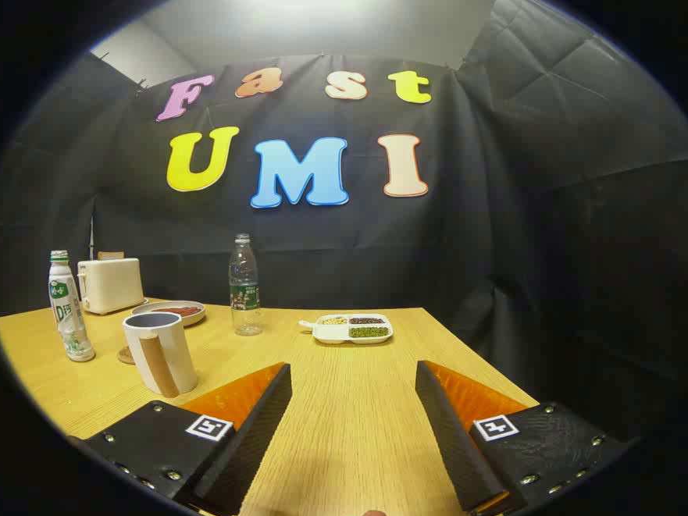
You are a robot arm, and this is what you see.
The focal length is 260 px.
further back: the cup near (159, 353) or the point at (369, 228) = the point at (369, 228)
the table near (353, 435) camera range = 17.4 centimetres
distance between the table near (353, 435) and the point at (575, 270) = 71.9 centimetres
